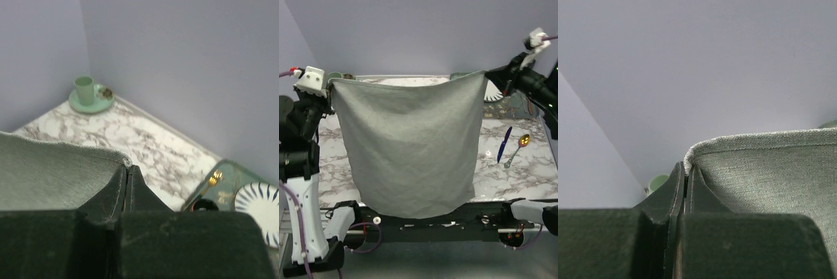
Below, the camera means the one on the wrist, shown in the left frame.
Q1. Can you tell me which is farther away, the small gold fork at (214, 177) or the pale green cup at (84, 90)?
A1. That would be the pale green cup.

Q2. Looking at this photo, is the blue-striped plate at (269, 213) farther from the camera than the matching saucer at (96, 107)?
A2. Nope.

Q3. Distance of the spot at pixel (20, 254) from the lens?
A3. Its depth is about 3.0 cm.

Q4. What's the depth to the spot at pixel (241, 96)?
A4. The camera is 64.3 cm from the spot at pixel (241, 96).

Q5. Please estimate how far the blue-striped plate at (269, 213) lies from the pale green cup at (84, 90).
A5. Just about 77.5 cm.

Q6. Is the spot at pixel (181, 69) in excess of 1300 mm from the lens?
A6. Nope.

